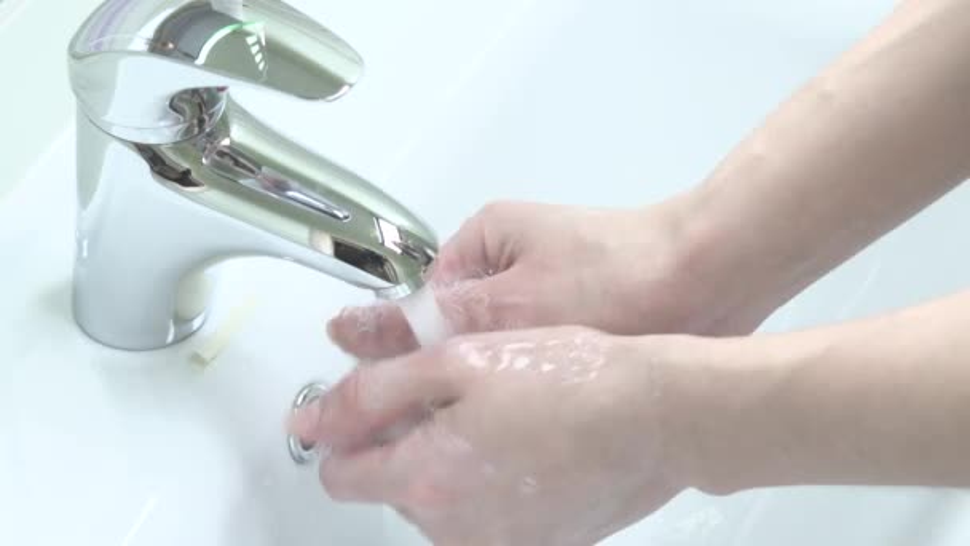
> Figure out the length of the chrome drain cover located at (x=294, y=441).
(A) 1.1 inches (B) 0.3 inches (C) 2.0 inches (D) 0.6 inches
A
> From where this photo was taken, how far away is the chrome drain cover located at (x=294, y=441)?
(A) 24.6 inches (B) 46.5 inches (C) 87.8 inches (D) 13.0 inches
A
